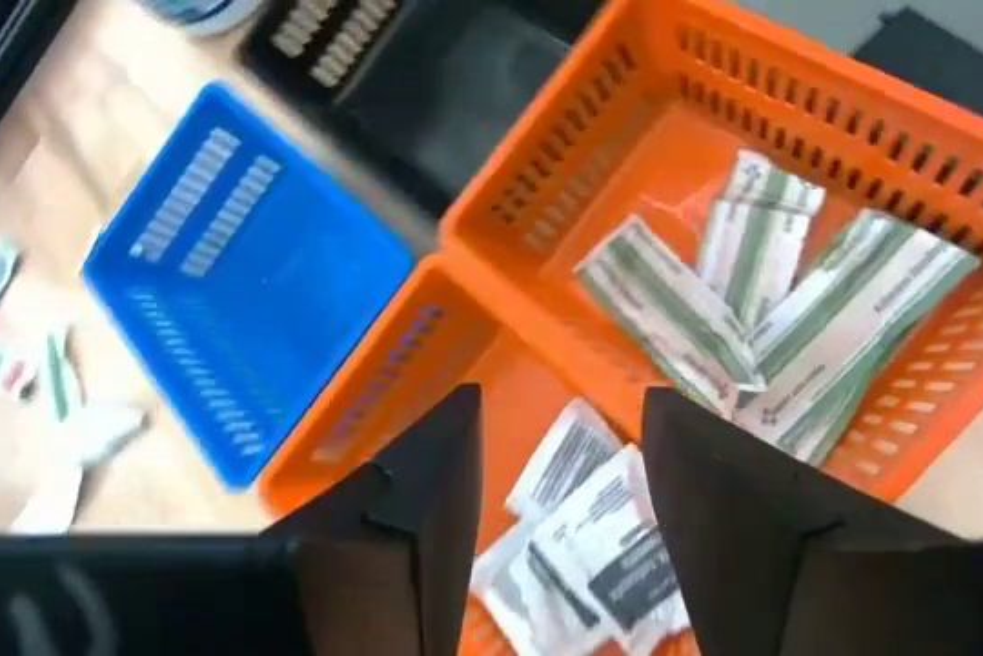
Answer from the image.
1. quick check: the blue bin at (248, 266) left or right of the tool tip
Left
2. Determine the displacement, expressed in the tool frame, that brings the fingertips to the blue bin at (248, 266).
146 mm left; 22 mm down; 203 mm forward
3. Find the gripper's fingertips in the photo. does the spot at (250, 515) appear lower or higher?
Lower
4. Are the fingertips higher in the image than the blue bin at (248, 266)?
No
